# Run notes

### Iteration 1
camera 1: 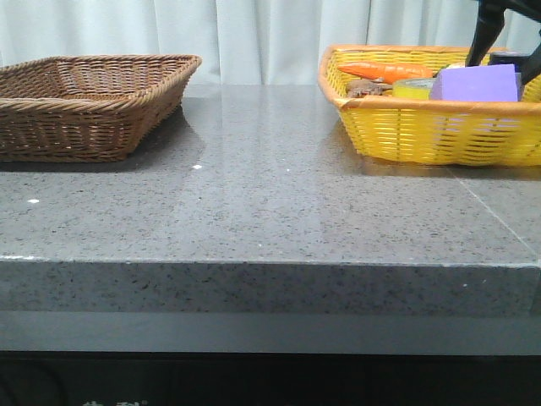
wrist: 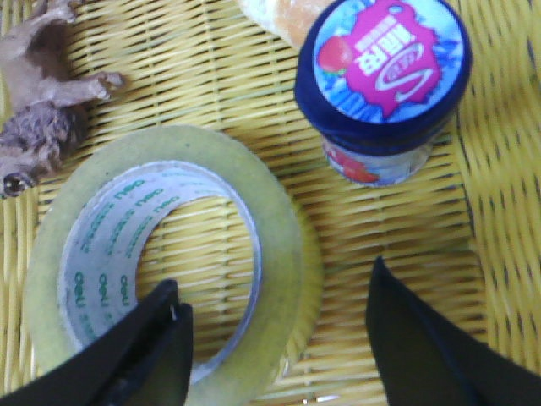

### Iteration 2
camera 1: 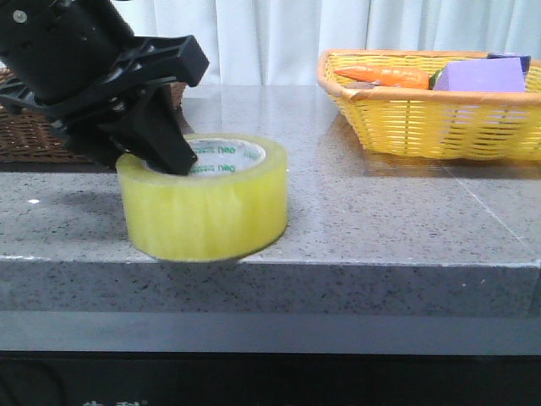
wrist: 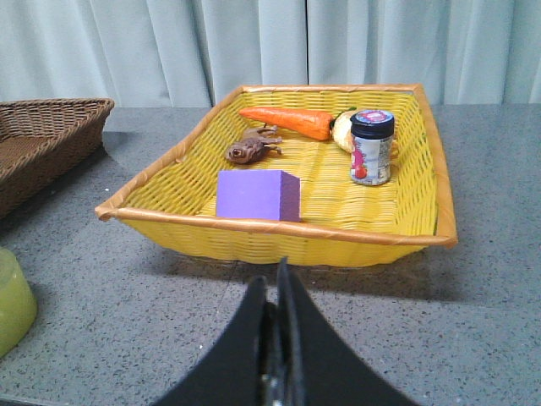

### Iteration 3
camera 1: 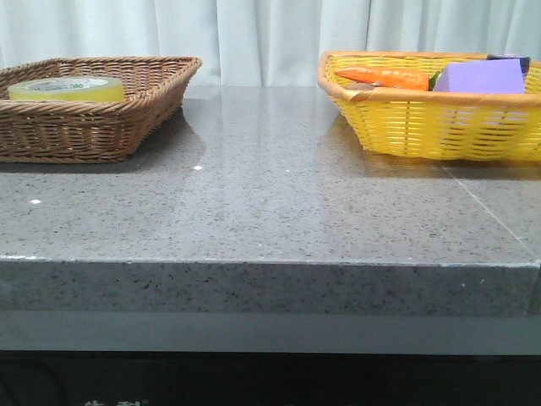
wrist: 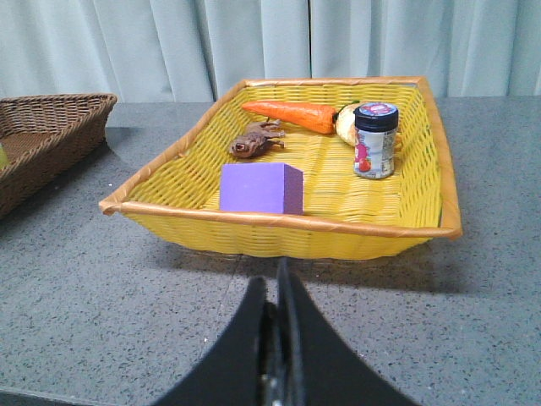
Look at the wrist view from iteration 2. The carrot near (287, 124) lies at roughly 0.608 m from the camera.
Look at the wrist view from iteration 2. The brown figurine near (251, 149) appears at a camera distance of 0.550 m.
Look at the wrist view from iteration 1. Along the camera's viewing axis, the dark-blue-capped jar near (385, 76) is 0.117 m out.
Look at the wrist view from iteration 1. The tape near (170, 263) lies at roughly 0.207 m from the camera.
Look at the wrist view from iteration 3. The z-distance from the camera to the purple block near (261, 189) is 0.347 m.
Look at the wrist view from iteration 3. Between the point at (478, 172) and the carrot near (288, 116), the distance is 0.262 m.
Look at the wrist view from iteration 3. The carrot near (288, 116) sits 0.606 m from the camera.
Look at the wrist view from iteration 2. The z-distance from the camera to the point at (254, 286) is 0.106 m.
